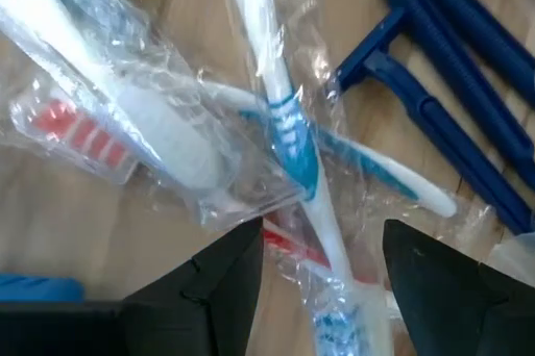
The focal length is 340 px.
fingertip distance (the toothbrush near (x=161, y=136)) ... 5.9 cm
